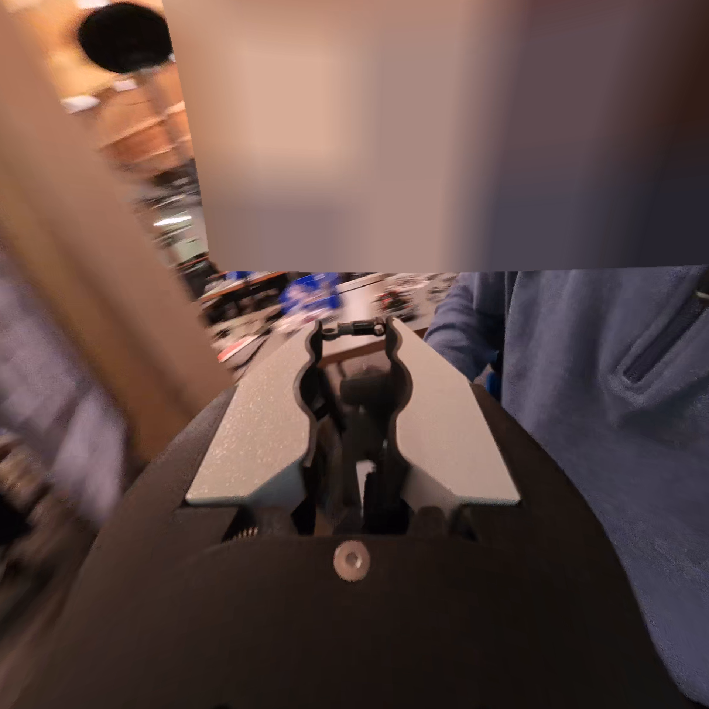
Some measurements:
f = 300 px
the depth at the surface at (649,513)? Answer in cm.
20.3
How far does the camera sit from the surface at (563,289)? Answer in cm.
26.3
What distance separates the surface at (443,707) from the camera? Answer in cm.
3.6
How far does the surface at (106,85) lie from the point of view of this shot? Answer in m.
3.387
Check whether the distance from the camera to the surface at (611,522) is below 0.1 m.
No
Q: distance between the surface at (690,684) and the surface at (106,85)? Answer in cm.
550.0
